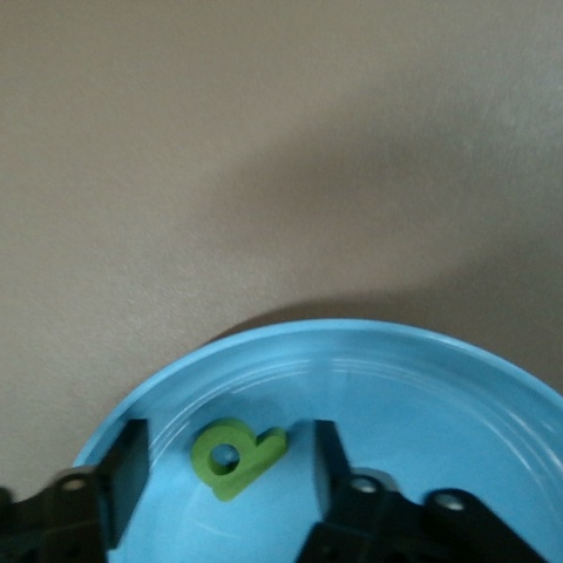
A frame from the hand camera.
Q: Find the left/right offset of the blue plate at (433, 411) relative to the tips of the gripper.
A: 2.8 in right to line up with the blue plate at (433, 411).
